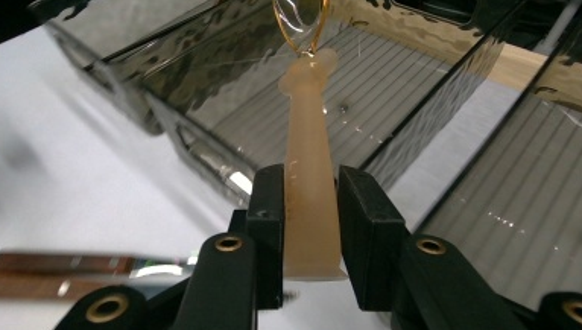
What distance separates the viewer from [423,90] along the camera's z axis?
0.979 ft

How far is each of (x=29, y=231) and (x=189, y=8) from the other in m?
0.31

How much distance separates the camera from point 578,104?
10.82 inches

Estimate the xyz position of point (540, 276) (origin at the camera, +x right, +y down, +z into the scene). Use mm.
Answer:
(145, 65, 197)

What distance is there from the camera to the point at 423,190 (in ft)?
0.78

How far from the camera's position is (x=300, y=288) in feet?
0.66

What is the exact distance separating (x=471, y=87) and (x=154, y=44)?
249 millimetres

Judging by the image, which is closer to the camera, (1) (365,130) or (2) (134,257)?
(2) (134,257)

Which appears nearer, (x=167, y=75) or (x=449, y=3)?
(x=167, y=75)

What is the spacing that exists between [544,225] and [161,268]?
9.74 inches

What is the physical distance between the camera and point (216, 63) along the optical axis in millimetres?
274

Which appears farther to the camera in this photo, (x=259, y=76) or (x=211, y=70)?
(x=259, y=76)

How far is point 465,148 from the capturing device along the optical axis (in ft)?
0.85

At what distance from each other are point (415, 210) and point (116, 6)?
14.18 inches

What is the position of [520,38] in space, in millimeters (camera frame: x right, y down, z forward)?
(197, -108, 290)

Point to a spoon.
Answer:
[306,130]

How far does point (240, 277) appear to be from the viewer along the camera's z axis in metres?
0.06

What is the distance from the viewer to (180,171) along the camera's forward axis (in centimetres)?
26.1
